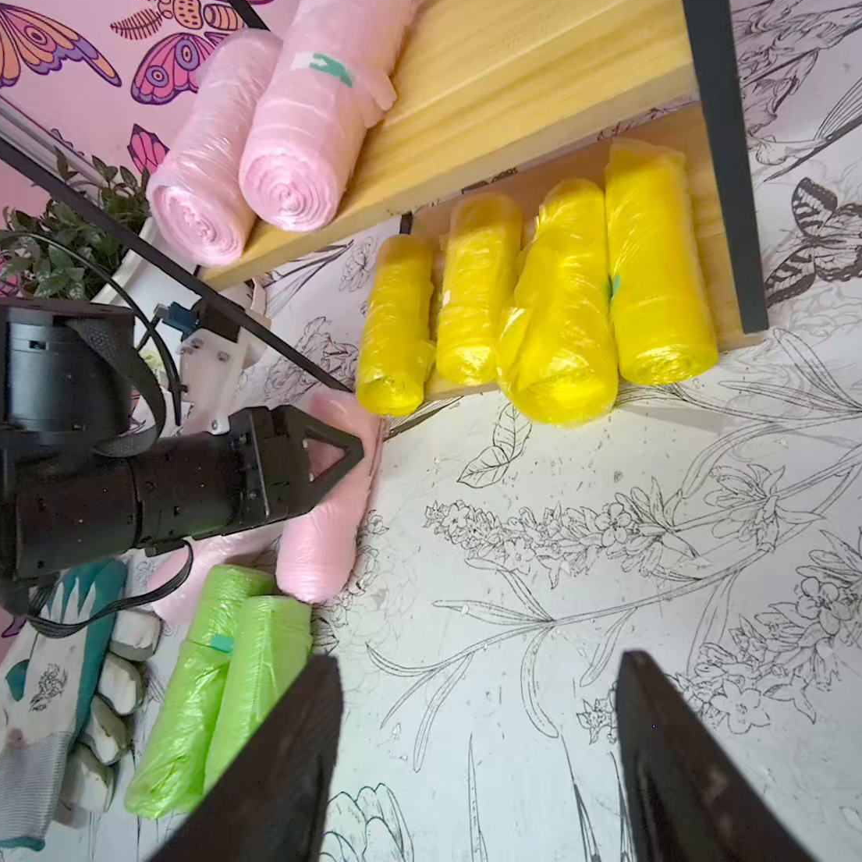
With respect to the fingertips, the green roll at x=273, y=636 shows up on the left side of the frame.
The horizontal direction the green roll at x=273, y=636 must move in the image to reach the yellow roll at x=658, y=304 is right.
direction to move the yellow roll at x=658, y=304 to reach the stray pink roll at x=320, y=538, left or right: left
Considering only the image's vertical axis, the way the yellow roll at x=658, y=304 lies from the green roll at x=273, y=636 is up.
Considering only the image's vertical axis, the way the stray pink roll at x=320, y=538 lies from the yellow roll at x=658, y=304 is down.
